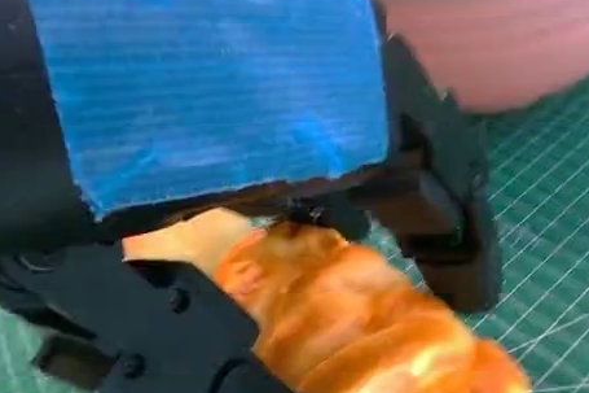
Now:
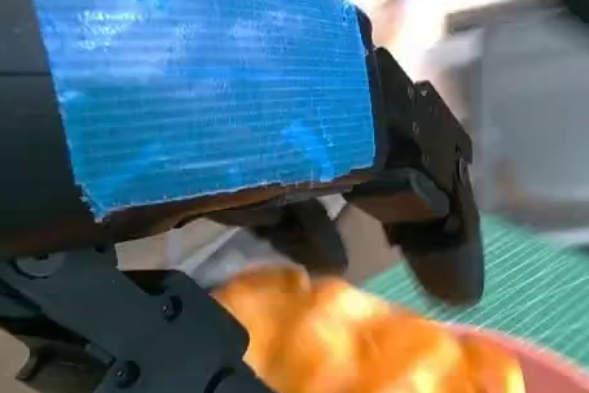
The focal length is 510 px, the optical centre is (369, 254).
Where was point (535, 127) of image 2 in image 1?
out of view
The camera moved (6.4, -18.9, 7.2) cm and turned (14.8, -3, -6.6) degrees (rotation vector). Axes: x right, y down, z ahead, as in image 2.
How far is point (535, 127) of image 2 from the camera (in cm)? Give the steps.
Match in image 1: out of view, so can't triangulate
Depth by eye: about 95.9 cm
